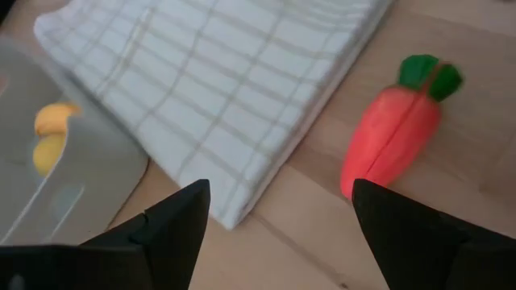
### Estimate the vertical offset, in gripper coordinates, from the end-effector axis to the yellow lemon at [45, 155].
Down: 3.4 centimeters.

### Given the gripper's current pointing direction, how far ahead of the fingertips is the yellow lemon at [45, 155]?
Roughly 12.6 centimeters.

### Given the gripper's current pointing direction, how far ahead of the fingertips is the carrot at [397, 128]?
Roughly 3.6 centimeters.

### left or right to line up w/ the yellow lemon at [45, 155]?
left

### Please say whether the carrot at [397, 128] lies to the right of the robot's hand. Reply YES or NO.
YES

